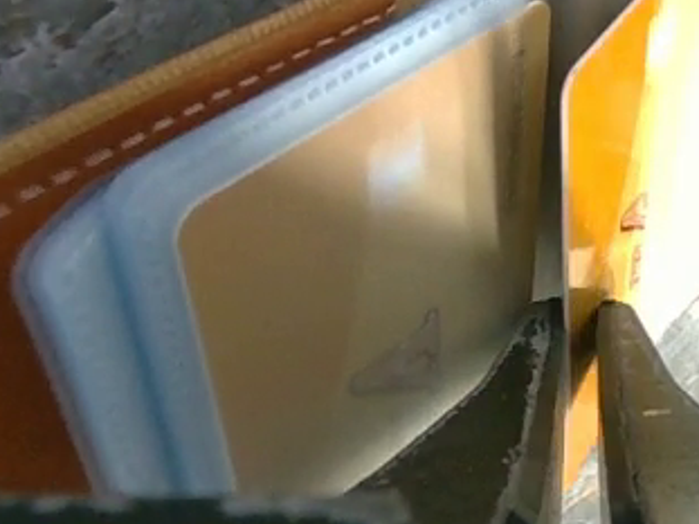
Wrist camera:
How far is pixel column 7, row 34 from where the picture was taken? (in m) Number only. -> 0.093
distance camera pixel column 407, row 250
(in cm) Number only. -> 12.2
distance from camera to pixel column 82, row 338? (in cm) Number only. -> 9.7
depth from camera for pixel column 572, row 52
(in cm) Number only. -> 12.3
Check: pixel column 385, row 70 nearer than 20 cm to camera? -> Yes
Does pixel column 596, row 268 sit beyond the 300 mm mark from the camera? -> No
